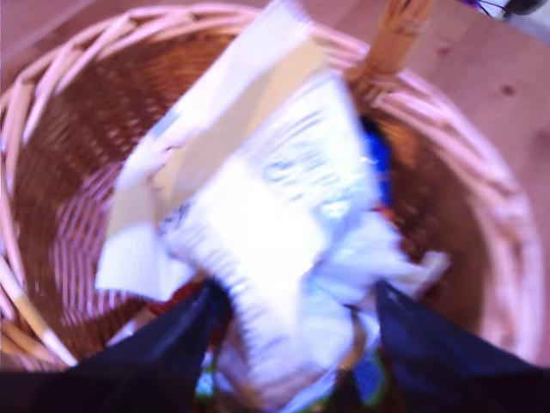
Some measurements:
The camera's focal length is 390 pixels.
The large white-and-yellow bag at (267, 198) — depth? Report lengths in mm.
130 mm
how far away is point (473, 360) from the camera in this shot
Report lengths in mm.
82 mm
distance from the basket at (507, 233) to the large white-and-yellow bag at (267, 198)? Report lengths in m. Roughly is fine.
0.09 m
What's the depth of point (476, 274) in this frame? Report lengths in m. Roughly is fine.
0.14 m
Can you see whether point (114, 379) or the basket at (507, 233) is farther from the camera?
The basket at (507, 233)
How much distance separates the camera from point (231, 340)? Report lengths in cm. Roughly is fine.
13 cm
